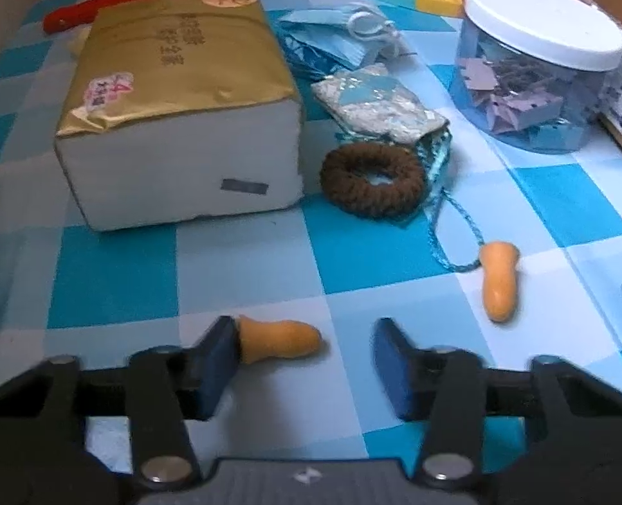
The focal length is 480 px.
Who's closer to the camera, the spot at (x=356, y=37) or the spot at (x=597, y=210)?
The spot at (x=597, y=210)
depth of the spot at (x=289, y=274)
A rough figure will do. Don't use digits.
Eight inches
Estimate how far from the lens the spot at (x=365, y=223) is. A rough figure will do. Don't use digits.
Eight inches
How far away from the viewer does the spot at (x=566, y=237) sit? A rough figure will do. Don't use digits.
Eight inches
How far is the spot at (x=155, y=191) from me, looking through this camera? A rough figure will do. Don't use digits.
Seven inches
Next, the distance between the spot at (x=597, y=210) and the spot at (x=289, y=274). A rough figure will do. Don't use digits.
Six inches
